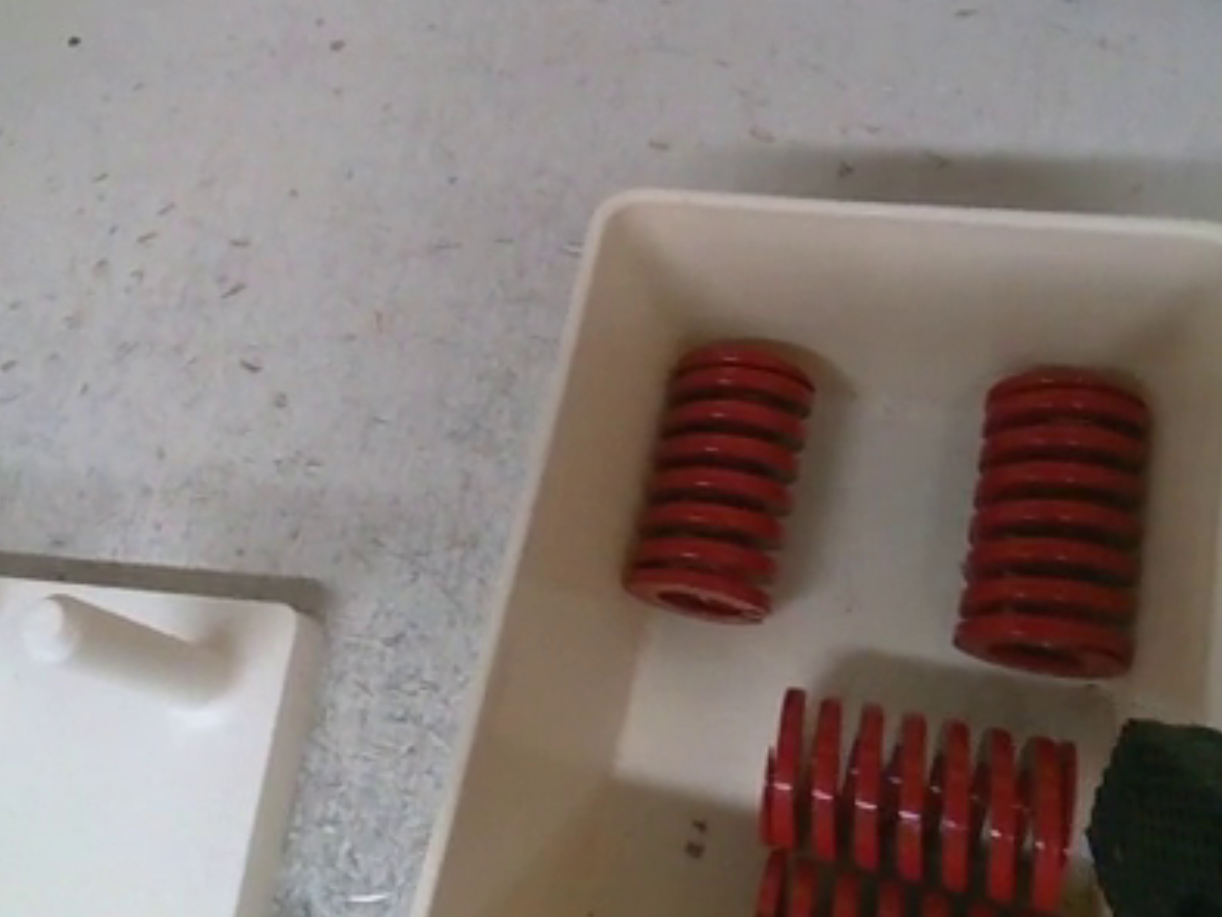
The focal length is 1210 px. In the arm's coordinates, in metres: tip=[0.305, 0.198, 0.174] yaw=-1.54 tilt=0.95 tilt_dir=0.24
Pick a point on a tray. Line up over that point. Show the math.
Tray: pixel (915, 222)
Going straight down, the gripper lands at: (746, 902)
Error right in the picture ≈ 0.046 m
Error up in the picture ≈ 0.106 m
Picture right, in the arm's axes = (cos(yaw), sin(yaw)) = (cos(-1.54), sin(-1.54)) = (0.031, -1.000)
Picture up, in the arm's axes = (-sin(yaw), cos(yaw)) = (1.000, 0.031)
Move = error right × picture right + error up × picture up = 0.046 × (0.031, -1.000) + 0.106 × (1.000, 0.031) = (0.107, -0.043) m
New position = tip + move = (0.305, 0.198) + (0.107, -0.043) = (0.412, 0.155) m
Length of the move = √(0.107² + (-0.043)²) = 0.115 m
Lined up before the move (within 0.02 m)? 0.115 ≥ 0.02, so no
